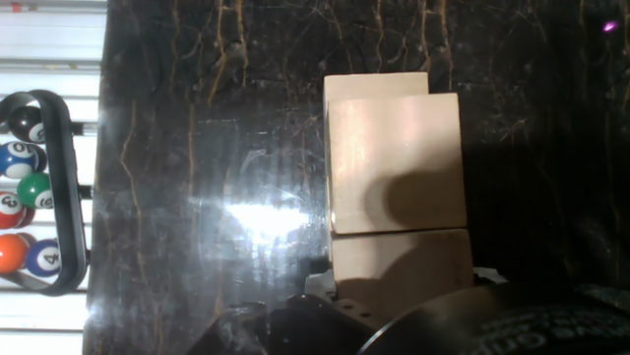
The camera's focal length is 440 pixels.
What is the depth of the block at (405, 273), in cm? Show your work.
Actual size ≈ 5.8 cm
Opposite edges: (335, 279), (471, 268)
Size in pixels = √((471 − 335)² + (279 − 268)²) = 136 px
Depth = focal length × actual size ÷ size in pixels = 440 × 5.8 ÷ 136 = 18.8 cm
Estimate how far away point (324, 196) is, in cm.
31.2
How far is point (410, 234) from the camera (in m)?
0.192
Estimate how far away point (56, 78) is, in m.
0.322
